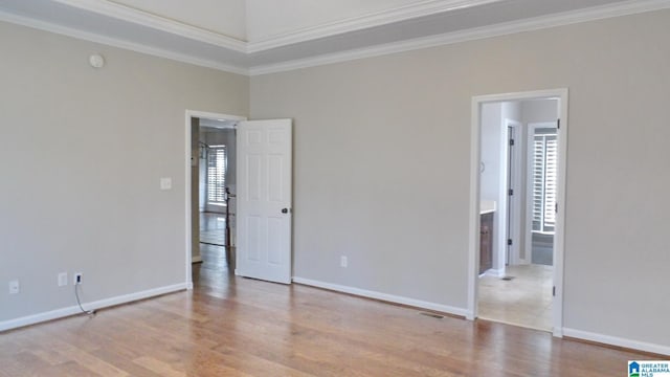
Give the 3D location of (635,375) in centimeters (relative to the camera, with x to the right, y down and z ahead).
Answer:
(208, 129, 328)

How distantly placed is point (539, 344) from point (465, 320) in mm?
730

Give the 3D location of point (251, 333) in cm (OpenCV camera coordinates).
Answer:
(-71, 123, 404)

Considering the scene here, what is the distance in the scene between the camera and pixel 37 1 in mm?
3646

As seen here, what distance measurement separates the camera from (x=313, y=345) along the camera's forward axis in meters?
3.79

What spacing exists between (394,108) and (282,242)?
212 cm

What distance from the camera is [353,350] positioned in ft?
12.1

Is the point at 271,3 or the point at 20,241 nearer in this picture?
the point at 20,241

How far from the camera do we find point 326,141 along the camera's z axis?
5453 mm

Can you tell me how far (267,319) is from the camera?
4398 millimetres

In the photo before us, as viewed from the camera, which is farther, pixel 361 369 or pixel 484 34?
pixel 484 34

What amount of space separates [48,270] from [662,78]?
5325 mm

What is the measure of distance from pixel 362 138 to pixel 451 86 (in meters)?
1.12

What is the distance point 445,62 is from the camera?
4.54 meters

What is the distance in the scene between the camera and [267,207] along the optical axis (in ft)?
19.2

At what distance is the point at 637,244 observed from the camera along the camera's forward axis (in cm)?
367

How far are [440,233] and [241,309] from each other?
2.11 meters

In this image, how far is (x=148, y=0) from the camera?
4270 millimetres

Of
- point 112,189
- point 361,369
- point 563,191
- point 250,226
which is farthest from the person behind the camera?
point 250,226

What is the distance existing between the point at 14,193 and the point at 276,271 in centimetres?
284

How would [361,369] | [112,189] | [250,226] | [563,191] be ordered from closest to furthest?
1. [361,369]
2. [563,191]
3. [112,189]
4. [250,226]

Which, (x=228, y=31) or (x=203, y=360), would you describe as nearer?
(x=203, y=360)

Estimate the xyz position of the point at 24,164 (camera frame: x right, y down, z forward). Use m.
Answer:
(-2.68, -0.20, 4.10)
